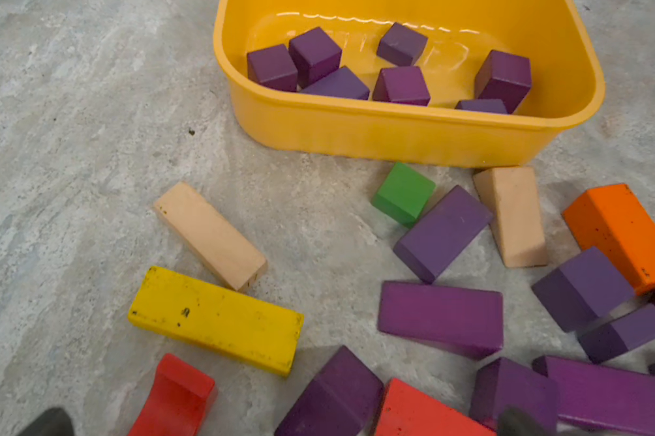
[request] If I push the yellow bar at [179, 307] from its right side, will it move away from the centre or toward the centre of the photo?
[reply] away from the centre
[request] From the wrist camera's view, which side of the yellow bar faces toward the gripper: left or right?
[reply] right
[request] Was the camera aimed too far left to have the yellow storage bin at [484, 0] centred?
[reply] yes
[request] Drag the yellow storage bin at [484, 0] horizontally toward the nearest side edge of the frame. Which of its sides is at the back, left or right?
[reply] left
